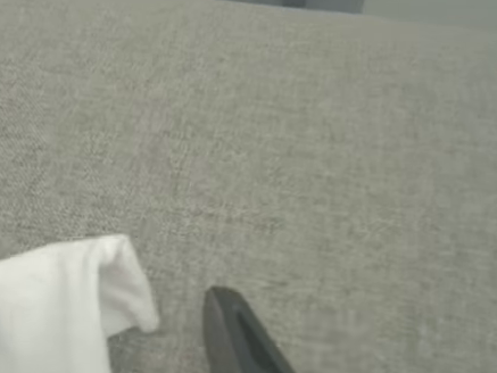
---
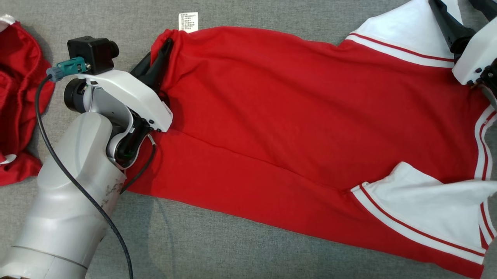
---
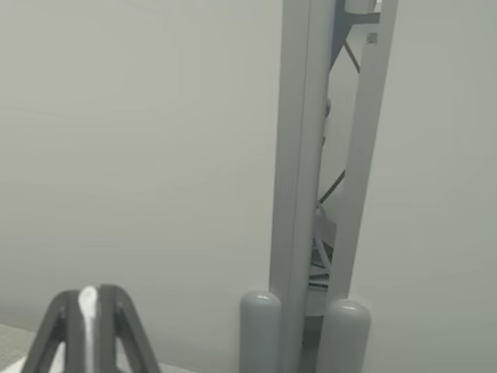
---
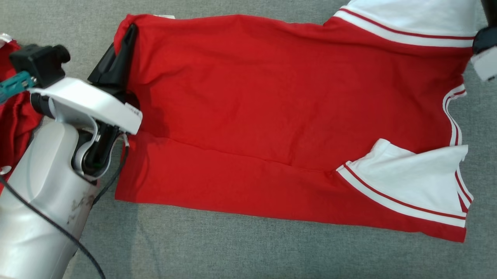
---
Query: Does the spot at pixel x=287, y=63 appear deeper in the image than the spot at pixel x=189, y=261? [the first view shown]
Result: yes
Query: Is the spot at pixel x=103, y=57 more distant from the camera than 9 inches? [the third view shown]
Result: yes
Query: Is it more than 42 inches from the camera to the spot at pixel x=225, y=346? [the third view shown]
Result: no
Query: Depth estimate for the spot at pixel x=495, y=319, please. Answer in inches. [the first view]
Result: 4.6
